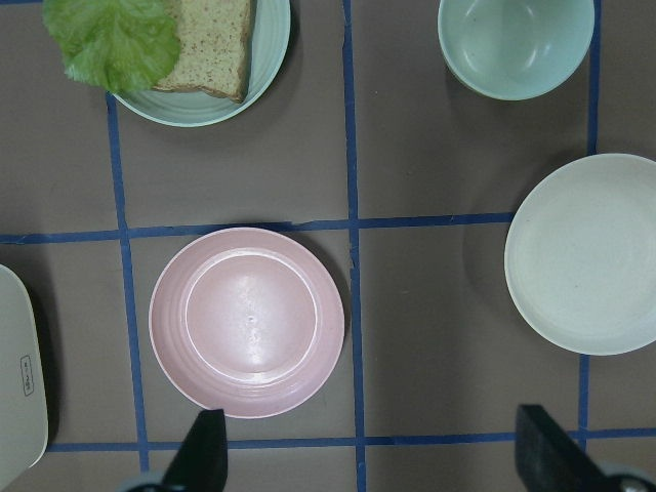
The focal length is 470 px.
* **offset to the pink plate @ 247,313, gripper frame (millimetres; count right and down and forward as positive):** -102, 50, 346
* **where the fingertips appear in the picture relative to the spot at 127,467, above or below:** above
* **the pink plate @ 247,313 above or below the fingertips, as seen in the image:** above
